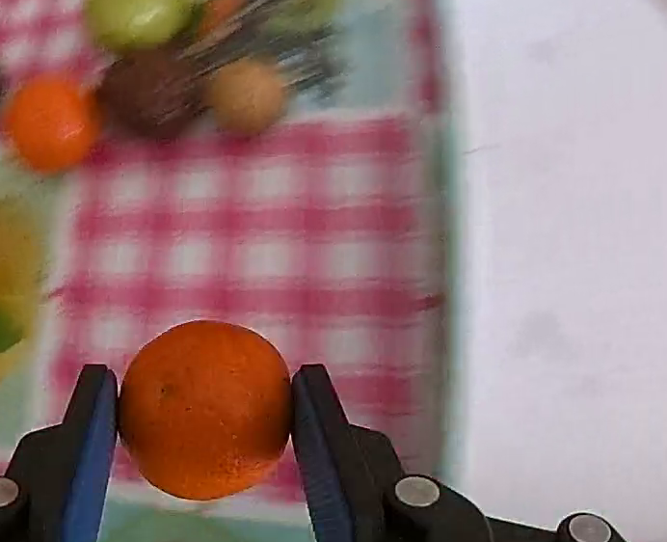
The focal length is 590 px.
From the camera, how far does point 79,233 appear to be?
0.651 ft

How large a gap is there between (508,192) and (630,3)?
9.8 cm

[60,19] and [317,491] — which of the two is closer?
[317,491]

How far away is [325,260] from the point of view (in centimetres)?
18.6

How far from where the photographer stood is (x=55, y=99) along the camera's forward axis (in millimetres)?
182

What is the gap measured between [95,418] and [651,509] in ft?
0.524

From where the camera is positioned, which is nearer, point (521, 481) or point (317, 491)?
point (317, 491)

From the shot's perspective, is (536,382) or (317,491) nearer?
(317,491)

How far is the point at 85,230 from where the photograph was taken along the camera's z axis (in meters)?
0.199

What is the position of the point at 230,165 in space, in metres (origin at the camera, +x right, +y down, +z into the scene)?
(-0.035, -0.036, 0.198)

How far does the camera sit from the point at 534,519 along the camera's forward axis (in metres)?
0.157

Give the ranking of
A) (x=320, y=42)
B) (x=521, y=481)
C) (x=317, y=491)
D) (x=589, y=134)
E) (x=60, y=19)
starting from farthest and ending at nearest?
(x=60, y=19), (x=320, y=42), (x=589, y=134), (x=521, y=481), (x=317, y=491)

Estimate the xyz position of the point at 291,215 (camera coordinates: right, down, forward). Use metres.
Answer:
(-0.013, -0.018, 0.191)

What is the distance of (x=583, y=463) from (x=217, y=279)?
12.9 centimetres

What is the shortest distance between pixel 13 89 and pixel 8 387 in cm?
13.0

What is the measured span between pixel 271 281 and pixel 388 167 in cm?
5.3

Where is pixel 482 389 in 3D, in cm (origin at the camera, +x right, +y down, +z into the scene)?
(4.4, 3.4, 16.8)

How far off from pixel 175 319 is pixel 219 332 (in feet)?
0.242

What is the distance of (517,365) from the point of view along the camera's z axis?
6.63 inches

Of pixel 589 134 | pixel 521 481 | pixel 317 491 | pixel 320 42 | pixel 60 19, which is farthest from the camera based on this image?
pixel 60 19

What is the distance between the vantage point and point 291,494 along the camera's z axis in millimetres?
168

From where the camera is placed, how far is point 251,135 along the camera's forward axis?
0.193 meters

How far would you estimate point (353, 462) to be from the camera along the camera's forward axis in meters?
0.090
